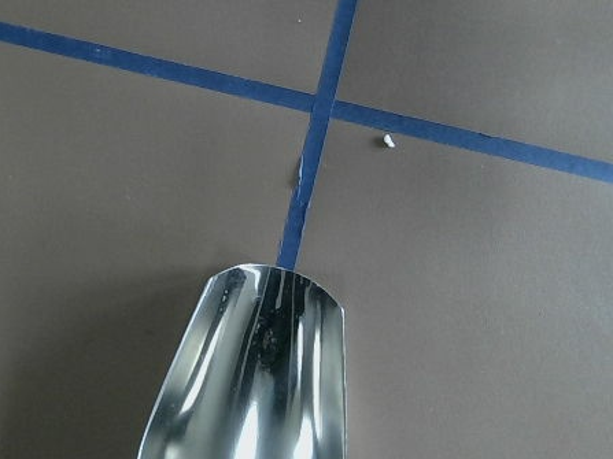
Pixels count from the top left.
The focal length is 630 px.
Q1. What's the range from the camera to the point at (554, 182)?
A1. Around 35.4 centimeters.

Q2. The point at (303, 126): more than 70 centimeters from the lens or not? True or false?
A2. False.

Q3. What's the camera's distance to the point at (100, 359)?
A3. I'd say 32.8 centimeters.

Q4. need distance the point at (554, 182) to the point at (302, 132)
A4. Somewhere around 13.9 centimeters.

